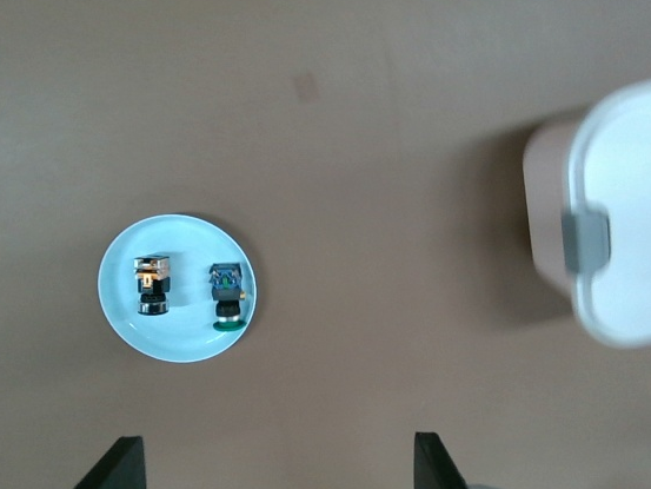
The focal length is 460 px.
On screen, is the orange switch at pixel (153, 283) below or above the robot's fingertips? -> above
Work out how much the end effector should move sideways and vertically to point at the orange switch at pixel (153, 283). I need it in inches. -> left: 6.6 inches, up: 0.6 inches
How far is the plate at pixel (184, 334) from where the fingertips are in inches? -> 17.1 inches
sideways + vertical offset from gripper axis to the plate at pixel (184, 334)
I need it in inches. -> left: 5.9 inches, down: 2.1 inches
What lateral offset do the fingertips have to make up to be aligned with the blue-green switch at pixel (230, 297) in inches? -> left: 3.3 inches
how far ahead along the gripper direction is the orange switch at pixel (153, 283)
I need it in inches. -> 13.9 inches
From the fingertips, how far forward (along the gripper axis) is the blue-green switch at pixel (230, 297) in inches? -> 14.6 inches
